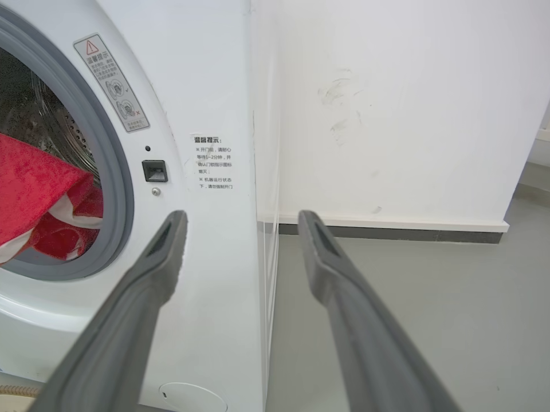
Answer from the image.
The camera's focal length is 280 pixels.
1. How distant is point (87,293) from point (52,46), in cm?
31.1cm.
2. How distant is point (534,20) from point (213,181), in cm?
84.9cm.
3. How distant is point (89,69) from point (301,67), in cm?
62.0cm.
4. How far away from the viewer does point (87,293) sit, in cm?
36.5cm.
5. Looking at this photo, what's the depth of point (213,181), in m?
0.241m.
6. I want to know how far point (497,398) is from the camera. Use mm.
549mm.
